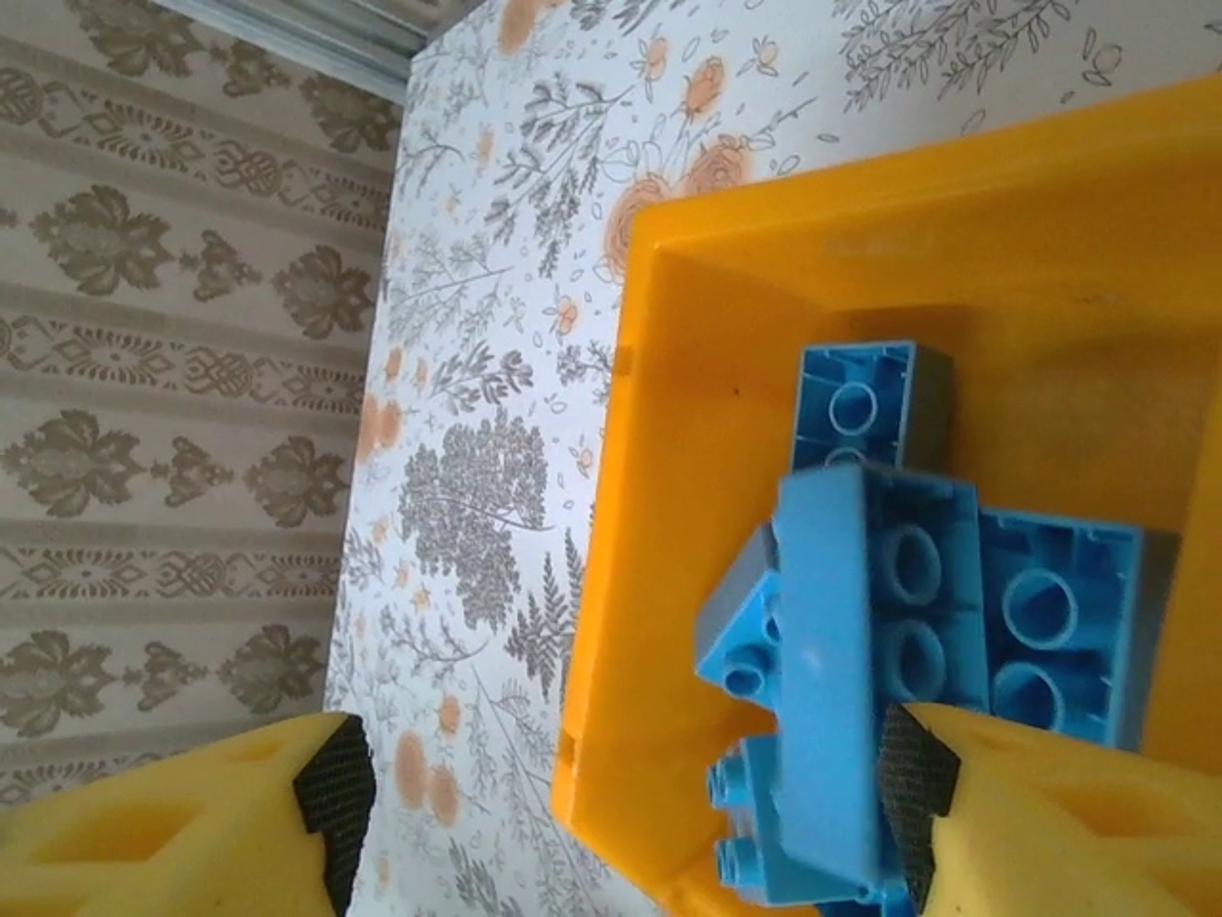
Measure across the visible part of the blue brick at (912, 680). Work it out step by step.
True size ≈ 3.4 cm
Edge pixels: (779, 682), (987, 680)
Size in pixels = √((987 - 779)² + (682 - 680)²) = 208 px
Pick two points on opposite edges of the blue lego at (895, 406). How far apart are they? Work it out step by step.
True size ≈ 3.5 cm
Edge pixels: (799, 405), (952, 407)
Size in pixels = √((952 - 799)² + (407 - 405)²) = 153 px
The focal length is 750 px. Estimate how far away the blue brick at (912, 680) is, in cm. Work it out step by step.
Depth = focal length × true size / size in pixels = 750 × 3.4 / 208 = 12.3 cm
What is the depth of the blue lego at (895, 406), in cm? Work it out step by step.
Depth = focal length × true size / size in pixels = 750 × 3.5 / 153 = 17.2 cm
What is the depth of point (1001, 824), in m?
0.067
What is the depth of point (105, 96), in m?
0.455
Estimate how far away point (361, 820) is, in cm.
9.1
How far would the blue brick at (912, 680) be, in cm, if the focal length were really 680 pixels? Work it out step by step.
Depth = focal length × true size / size in pixels = 680 × 3.4 / 208 = 11.1 cm
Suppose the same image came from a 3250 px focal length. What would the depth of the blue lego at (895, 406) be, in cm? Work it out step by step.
Depth = focal length × true size / size in pixels = 3250 × 3.5 / 153 = 74.3 cm
